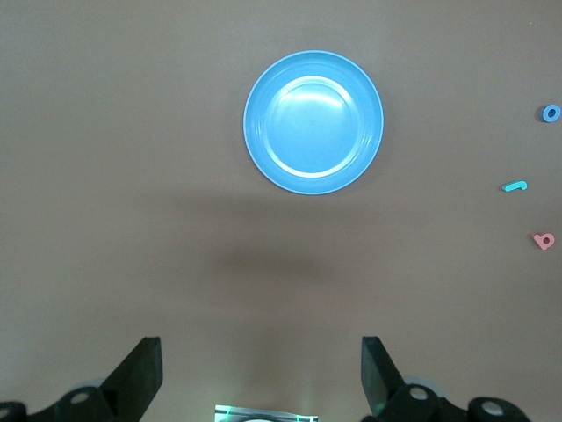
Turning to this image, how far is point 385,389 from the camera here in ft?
0.376

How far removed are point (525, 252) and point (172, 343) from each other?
0.611m

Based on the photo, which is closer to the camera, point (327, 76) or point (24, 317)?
point (327, 76)

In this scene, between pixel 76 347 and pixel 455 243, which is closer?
pixel 455 243

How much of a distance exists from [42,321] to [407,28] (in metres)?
0.745

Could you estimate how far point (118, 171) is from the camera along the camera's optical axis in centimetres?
52.0

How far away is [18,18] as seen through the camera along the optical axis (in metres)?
0.468

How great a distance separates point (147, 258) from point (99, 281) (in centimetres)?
9.4

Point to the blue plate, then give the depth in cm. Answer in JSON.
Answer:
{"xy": [313, 120], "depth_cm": 49.5}

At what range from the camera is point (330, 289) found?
0.564 meters

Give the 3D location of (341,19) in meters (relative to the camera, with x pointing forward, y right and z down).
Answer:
(0.466, 0.079, -0.269)

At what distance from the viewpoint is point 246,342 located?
0.588 meters

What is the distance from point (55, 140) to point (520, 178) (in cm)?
71.0

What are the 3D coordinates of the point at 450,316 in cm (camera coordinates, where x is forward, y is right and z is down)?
(57.6, 28.3, 17.4)

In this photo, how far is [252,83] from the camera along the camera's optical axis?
488mm

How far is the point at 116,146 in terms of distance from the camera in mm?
510

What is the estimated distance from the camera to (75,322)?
58.3 centimetres

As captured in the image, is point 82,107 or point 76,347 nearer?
point 82,107
